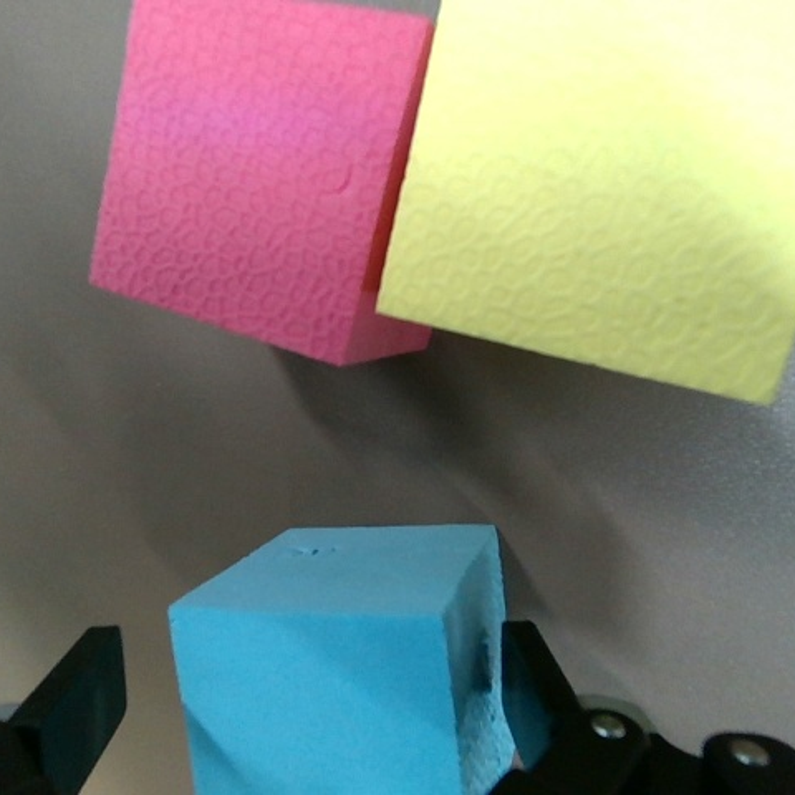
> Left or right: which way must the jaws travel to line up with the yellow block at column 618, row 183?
Right.
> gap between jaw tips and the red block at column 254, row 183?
Around 11.0 cm, I'd say.
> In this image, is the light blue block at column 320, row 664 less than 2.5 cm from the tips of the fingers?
no
